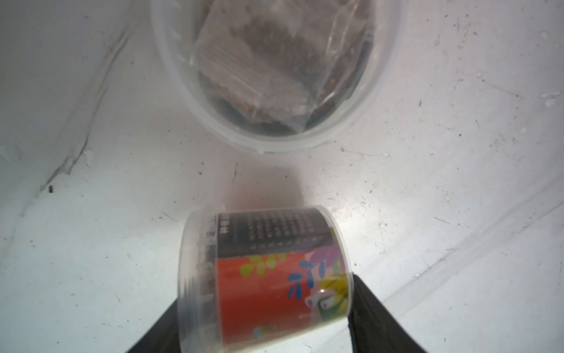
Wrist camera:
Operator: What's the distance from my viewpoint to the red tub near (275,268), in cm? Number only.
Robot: 7.6
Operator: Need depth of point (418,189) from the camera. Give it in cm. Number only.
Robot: 12.9
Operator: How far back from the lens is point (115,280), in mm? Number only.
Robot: 149
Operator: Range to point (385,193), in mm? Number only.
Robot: 130
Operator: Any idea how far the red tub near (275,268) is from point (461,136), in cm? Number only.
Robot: 13.4
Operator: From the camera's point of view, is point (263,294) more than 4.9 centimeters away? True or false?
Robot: true
